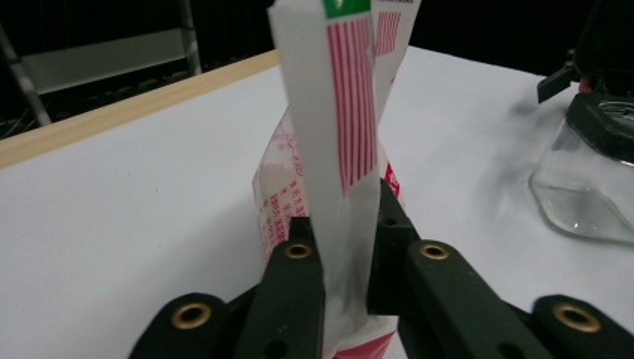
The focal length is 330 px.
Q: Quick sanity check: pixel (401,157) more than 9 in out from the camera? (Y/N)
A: Y.
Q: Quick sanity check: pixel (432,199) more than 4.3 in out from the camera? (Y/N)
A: Y.
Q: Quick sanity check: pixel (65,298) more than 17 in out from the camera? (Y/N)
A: N.
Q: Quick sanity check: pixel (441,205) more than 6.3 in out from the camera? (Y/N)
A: Y.
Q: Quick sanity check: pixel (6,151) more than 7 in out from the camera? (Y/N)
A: Y.
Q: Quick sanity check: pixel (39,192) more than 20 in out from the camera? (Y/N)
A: N.
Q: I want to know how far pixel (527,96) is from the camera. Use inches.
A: 17.2
